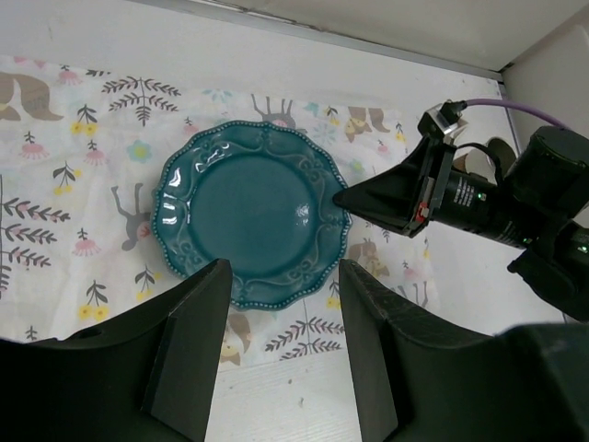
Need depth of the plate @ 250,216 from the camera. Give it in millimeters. 380
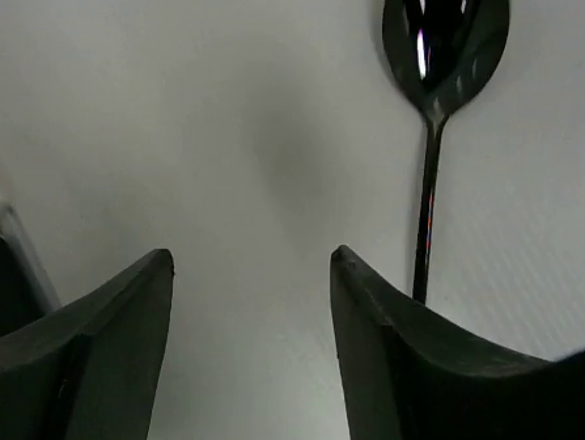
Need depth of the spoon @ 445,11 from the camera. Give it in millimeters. 161
